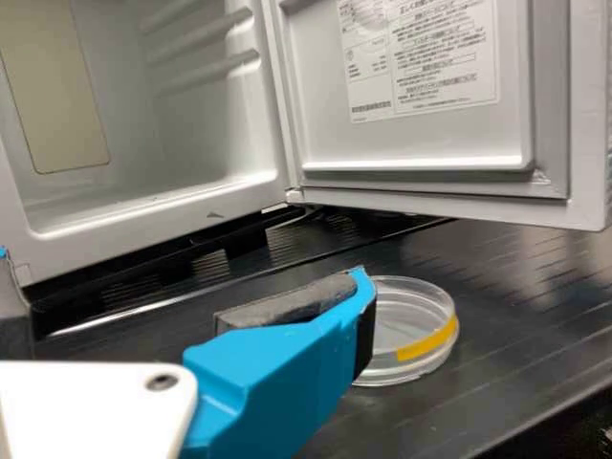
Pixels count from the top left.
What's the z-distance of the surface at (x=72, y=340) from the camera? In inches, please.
approximately 12.9 in
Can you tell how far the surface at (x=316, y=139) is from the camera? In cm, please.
approximately 46.9 cm
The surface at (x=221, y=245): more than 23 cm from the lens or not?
yep
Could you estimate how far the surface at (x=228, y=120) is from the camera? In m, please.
approximately 0.571 m
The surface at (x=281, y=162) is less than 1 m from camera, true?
yep
